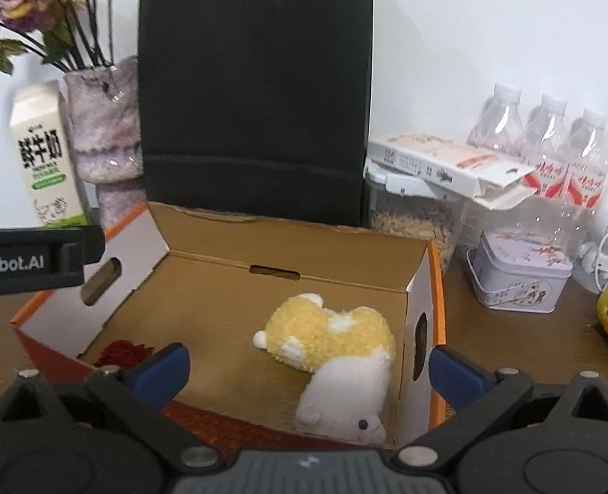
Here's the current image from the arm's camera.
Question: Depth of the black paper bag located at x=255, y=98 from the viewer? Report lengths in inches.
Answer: 13.1 in.

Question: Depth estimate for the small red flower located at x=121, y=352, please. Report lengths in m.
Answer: 0.266 m.

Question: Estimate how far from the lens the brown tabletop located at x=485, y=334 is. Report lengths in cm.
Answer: 33.0 cm.

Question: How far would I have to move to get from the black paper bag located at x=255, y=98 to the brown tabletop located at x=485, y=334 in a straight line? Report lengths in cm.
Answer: 32.0 cm.

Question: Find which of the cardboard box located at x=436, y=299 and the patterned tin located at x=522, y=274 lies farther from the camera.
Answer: The patterned tin.

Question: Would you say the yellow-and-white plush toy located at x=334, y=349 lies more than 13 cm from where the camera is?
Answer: Yes.

